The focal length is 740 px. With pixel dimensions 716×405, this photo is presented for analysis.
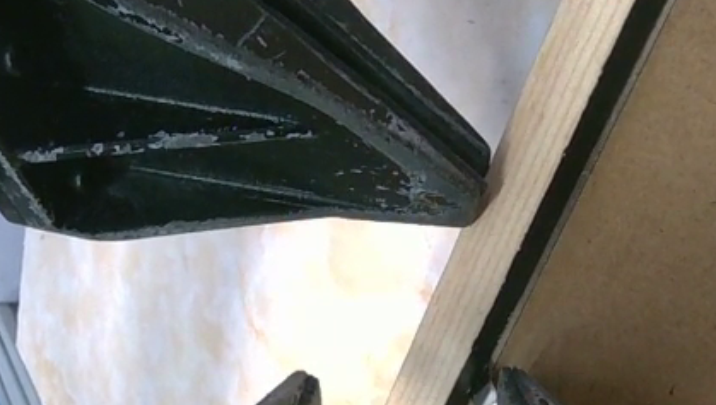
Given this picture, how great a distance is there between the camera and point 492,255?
0.14 metres

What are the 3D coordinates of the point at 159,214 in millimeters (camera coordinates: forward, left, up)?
(145, 37, -3)

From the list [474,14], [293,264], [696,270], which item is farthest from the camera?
[293,264]

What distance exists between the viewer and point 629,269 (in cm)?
12.6

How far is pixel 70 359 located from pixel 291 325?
23.9 centimetres

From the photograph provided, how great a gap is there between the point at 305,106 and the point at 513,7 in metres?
0.06

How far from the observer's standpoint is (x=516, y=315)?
5.77 inches

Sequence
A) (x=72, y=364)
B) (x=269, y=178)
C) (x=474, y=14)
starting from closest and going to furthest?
(x=269, y=178), (x=474, y=14), (x=72, y=364)

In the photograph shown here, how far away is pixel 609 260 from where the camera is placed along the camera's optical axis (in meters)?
0.13

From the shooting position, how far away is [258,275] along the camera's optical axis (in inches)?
9.97

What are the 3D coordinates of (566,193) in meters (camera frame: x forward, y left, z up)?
(0.136, -0.039, 0.002)

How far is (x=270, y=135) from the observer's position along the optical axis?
0.420 feet

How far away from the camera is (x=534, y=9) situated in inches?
6.27

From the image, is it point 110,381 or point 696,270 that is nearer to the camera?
point 696,270

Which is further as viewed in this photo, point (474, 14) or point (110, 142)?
point (474, 14)

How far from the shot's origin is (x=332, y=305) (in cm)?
21.8

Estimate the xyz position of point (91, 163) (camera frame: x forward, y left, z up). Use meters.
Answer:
(0.143, 0.049, 0.007)

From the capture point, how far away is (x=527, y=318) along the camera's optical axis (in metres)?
0.14

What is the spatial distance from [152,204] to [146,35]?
39 mm

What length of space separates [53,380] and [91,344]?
0.08 m

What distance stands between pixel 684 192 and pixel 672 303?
1.9 cm

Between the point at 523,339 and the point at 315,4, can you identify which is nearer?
the point at 315,4

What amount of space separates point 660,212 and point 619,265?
1.2 cm
